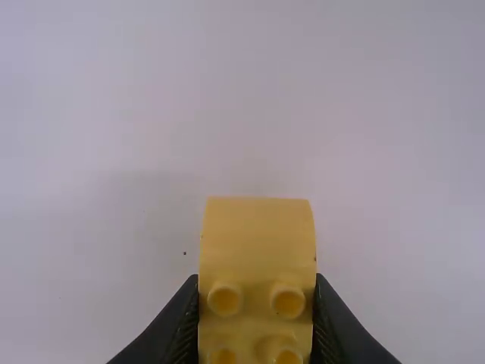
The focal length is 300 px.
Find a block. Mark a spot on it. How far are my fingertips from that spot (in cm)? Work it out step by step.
Where the fingertips would meet: at (250, 292), depth ≈ 9.5 cm
Block: at (258, 268), depth ≈ 8.5 cm
Ahead = object depth - fingertip depth = 8.5 - 9.5 = -1.0 cm
Right of the fingertips ≈ 0.2 cm
Down from the fingertips ≈ -1.0 cm
Total distance = sqrt(ahead^2 + right^2 + down^2) = sqrt((-1.0)^2 + 0.2^2 + (-1.0)^2) = 1.4 cm
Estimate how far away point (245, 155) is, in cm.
15.1
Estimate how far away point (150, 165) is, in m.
0.151
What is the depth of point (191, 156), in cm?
15.1
